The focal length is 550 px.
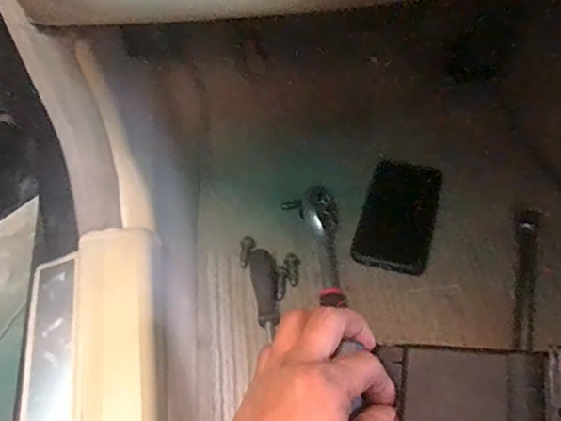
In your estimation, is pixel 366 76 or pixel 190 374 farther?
pixel 366 76

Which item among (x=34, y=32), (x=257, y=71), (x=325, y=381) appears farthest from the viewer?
(x=257, y=71)

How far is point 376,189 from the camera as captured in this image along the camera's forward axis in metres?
0.67

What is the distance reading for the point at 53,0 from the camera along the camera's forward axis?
25.8 centimetres

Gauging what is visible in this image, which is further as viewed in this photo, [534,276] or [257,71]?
[257,71]

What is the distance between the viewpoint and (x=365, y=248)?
61.3cm

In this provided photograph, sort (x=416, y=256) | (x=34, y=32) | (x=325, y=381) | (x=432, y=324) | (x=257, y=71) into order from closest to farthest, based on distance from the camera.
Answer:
1. (x=325, y=381)
2. (x=34, y=32)
3. (x=432, y=324)
4. (x=416, y=256)
5. (x=257, y=71)

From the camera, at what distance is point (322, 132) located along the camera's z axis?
0.70 metres

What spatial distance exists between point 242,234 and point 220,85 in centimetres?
19.5

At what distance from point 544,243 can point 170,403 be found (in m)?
0.41

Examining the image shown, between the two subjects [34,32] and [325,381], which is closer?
[325,381]

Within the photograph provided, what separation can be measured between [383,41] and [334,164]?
0.16 m

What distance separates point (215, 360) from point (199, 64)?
14.22 inches

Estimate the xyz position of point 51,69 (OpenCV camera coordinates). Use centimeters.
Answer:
(-17.5, -10.8, 42.2)

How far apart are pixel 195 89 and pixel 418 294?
1.188 feet

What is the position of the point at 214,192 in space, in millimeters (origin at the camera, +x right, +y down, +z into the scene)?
(-79, -21, 661)

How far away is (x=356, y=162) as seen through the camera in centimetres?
70.1

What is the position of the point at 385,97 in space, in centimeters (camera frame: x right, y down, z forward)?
(13.3, -14.3, 69.7)

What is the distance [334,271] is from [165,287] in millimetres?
188

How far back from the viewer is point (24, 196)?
588 millimetres

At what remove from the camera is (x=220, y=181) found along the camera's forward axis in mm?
680

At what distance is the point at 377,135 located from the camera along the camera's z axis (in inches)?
27.64

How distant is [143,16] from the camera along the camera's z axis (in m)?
0.29
